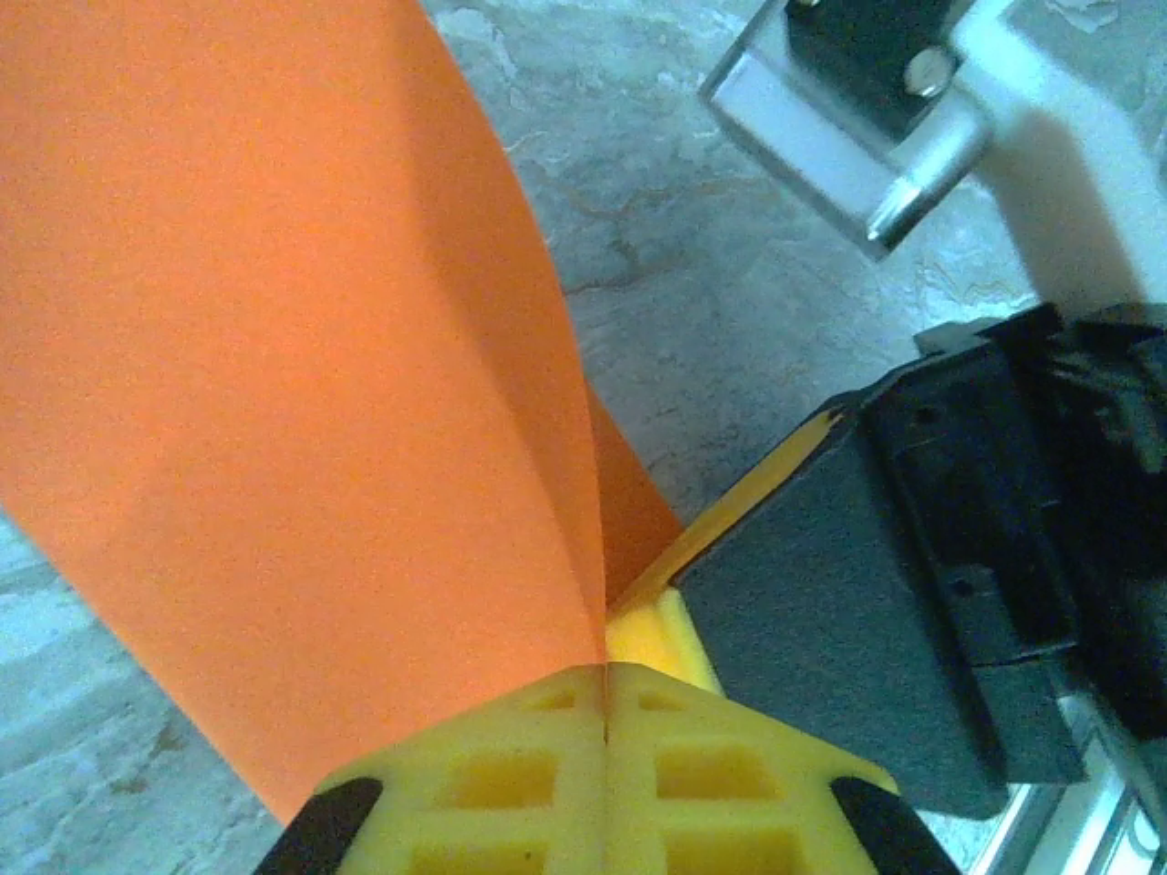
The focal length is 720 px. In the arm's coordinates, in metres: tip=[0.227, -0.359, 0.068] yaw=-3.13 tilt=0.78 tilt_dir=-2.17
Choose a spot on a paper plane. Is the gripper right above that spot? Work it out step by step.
Paper plane: at (310, 365)
Going straight down, the gripper lands at: (472, 661)
Offset right in the picture ≈ -0.032 m
Offset up in the picture ≈ 0.053 m
Picture right, in the arm's axes = (cos(yaw), sin(yaw)) = (cos(-3.13), sin(-3.13)) = (-1.000, -0.012)
Picture up, in the arm's axes = (-sin(yaw), cos(yaw)) = (0.012, -1.000)
Move = offset right * picture right + offset up * picture up = -0.032 * (-1.000, -0.012) + 0.053 * (0.012, -1.000) = (0.033, -0.053) m
Goal = tip + move = (0.227, -0.359) + (0.033, -0.053) = (0.260, -0.412) m
Distance to move = sqrt(0.033^2 + (-0.053)^2) = 0.062 m
Lined up (within 0.02 m)? 0.062 >= 0.02, so no
